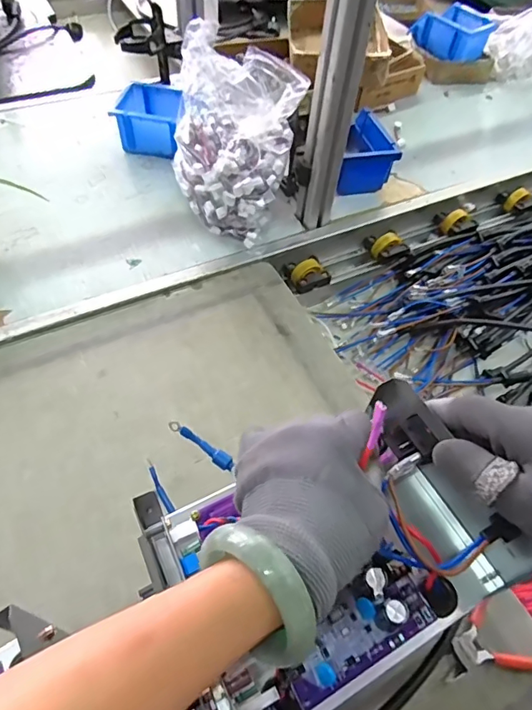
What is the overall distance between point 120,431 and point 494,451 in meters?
0.366

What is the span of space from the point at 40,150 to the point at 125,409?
0.512 meters

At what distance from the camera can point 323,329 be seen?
2.315 ft

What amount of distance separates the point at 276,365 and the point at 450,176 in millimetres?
834

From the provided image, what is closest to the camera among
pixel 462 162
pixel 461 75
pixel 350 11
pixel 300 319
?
pixel 350 11

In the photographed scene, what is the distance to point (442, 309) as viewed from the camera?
69.2 centimetres

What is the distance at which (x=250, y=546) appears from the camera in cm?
22.4

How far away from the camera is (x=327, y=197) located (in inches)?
27.13

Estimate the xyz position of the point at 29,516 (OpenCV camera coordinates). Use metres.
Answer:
(-0.225, 0.153, 0.460)

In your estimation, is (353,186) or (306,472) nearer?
(306,472)

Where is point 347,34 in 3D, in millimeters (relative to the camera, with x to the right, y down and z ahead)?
(87, -343, 517)

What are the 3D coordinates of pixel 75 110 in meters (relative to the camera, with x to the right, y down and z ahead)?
(-0.343, -0.439, 0.868)

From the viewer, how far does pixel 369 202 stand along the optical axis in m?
0.762

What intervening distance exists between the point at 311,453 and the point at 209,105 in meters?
0.531

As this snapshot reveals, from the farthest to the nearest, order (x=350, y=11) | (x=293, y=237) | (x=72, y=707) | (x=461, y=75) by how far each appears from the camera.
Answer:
1. (x=461, y=75)
2. (x=293, y=237)
3. (x=350, y=11)
4. (x=72, y=707)

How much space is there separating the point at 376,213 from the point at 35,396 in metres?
0.547

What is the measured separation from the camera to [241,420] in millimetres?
531

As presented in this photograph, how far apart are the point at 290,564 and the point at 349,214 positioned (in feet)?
2.009

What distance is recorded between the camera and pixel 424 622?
30.6 centimetres

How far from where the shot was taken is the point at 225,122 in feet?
2.158

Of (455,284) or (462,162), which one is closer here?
(455,284)

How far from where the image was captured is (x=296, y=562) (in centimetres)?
22.6

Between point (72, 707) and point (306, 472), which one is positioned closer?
point (72, 707)
